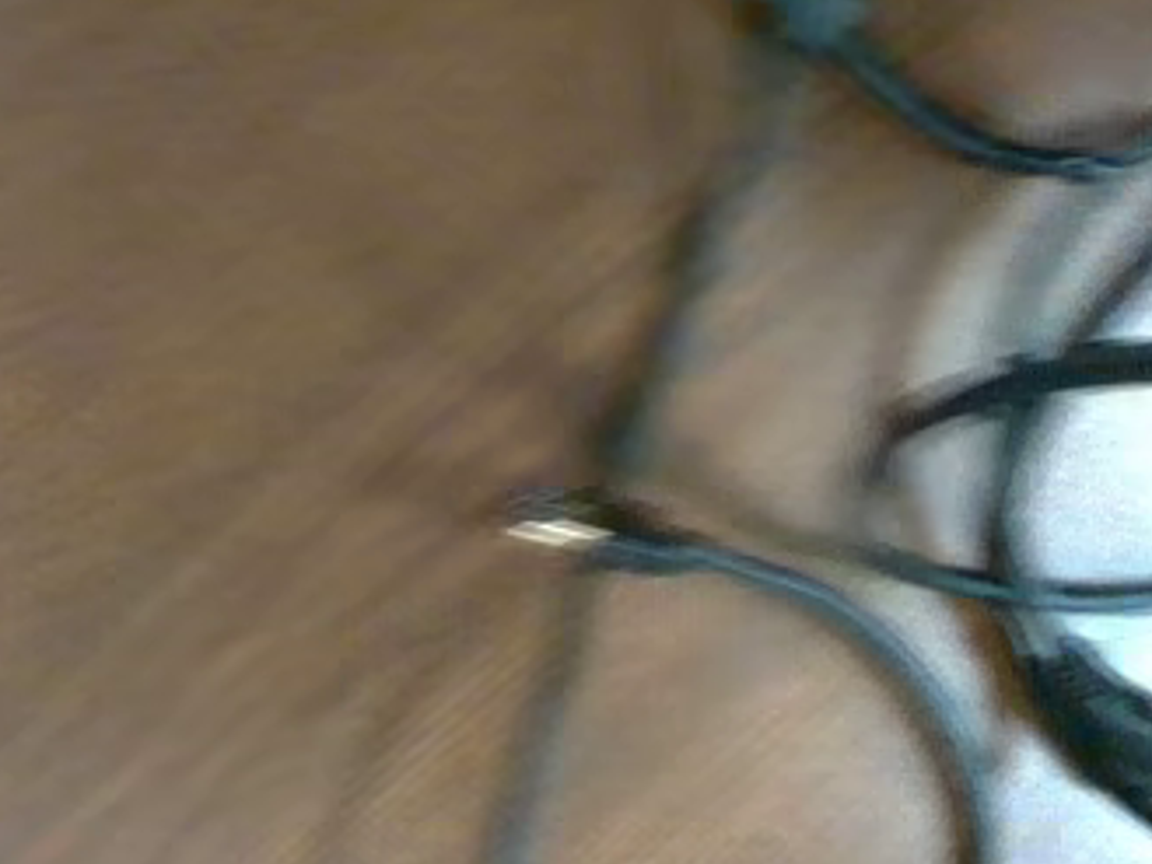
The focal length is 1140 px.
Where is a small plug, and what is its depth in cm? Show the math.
Position in the image: (1111, 725)
Edge pixels: (1074, 765), (1148, 690)
Size in pixels = √((1148 - 1074)² + (765 - 690)²) = 105 px
Actual size ≈ 2.4 cm
Depth = focal length × actual size / size in pixels = 1140 × 2.4 / 105 = 26.1 cm
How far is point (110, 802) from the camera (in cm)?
21.2
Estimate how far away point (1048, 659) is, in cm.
25.1
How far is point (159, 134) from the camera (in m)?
0.203
